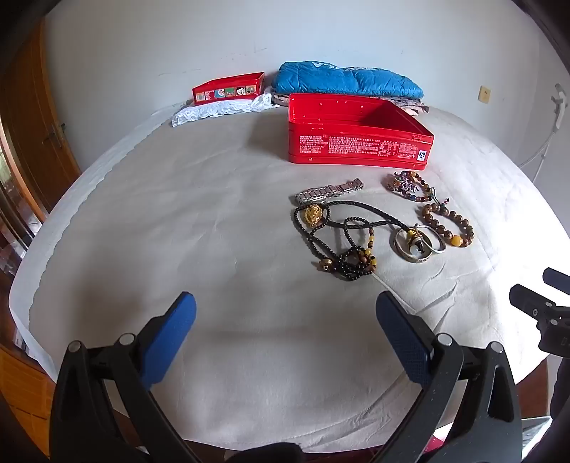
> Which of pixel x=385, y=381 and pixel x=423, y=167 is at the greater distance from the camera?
pixel x=423, y=167
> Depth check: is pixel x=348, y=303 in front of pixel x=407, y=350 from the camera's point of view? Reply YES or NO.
NO
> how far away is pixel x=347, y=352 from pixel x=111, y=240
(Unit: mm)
321
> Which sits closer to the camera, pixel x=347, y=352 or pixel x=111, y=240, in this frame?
pixel x=347, y=352
